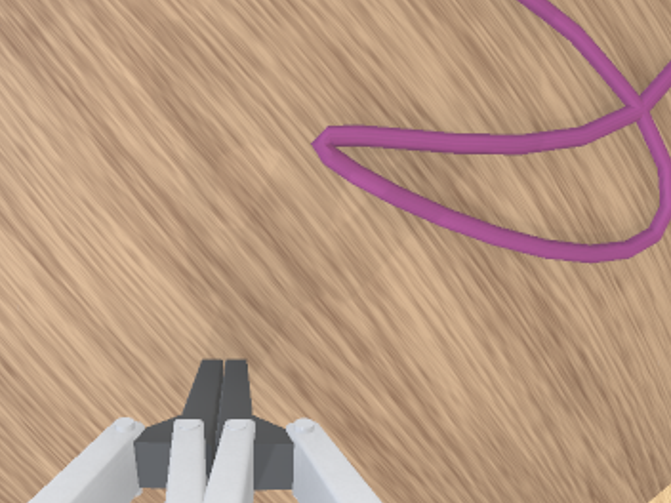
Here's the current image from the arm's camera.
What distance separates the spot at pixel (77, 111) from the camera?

14.7 centimeters

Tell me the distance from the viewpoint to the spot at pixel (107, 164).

15.1 centimeters

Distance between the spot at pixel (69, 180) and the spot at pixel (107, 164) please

1.3 centimeters

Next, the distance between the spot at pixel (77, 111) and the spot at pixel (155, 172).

3.0 centimeters

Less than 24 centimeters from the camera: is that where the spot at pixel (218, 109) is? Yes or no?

Yes

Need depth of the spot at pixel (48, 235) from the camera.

15.3 centimeters

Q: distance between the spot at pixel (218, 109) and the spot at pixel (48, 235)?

6.5 centimeters

